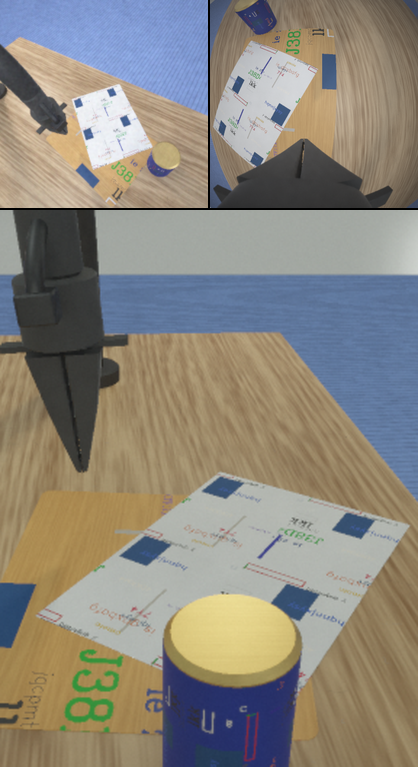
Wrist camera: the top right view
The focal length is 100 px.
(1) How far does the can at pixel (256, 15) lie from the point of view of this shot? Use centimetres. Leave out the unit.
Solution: 13.7
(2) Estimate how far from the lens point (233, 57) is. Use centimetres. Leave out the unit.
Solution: 21.1
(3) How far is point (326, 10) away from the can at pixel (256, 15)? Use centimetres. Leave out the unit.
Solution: 19.2
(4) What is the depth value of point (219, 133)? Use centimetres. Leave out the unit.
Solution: 20.9
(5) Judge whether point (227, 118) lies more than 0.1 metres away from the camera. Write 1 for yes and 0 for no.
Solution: 1
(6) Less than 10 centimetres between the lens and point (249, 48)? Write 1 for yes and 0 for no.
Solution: 0
